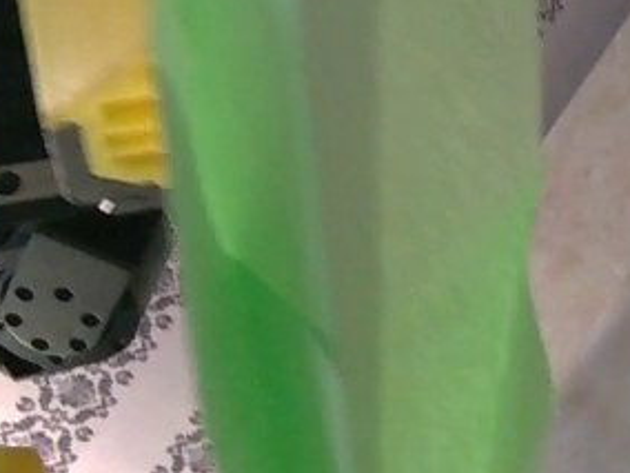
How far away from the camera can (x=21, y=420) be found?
81.1 cm

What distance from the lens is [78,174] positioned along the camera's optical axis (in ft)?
0.585

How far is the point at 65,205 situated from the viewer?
0.753 feet

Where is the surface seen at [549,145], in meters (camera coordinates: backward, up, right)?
(-0.753, 0.080, 0.207)

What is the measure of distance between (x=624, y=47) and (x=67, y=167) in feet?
2.158

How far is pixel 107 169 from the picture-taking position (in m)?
0.177

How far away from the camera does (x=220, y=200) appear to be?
114 millimetres

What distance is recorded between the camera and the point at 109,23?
0.498 feet

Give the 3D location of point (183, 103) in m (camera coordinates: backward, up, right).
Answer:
(-0.112, 0.017, -0.016)

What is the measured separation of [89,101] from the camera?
6.19 inches

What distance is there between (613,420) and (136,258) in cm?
30.3

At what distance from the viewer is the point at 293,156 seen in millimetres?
110

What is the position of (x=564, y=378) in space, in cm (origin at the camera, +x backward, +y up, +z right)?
(-55.0, -9.1, 15.9)

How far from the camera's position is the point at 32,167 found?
22.3 cm
